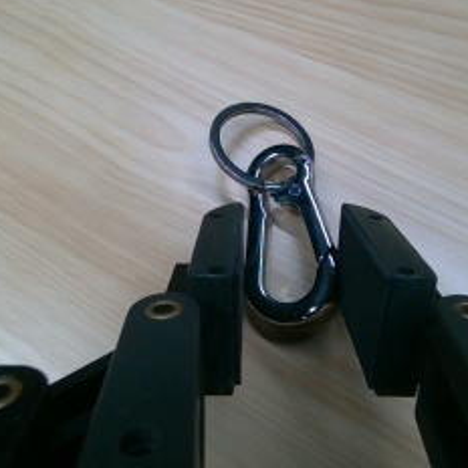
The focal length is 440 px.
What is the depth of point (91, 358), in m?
0.106
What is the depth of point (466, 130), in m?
0.127
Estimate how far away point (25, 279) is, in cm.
11.6
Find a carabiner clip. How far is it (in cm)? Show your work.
Pixel: (293, 192)
Endpoints: (290, 146), (290, 325)
Span in the image = 325 - 146 = 179 px
Real span ~ 4.4 cm
Distance from the camera = focal length * real span / span in the image = 440 * 4.4 / 179 = 10.8 cm
